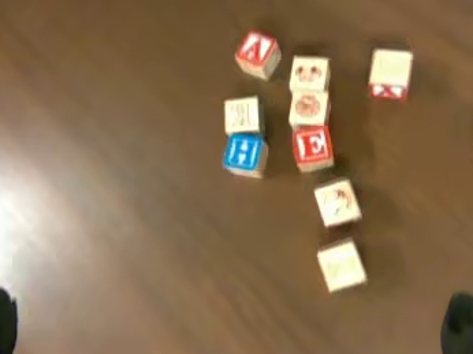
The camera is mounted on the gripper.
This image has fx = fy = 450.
What forward distance along the tool axis separates the fingertips from the blue block, in inches? 11.2 inches
How far must the arm move sideways so the gripper is aligned with the blue block, in inches? 0.5 inches to the right
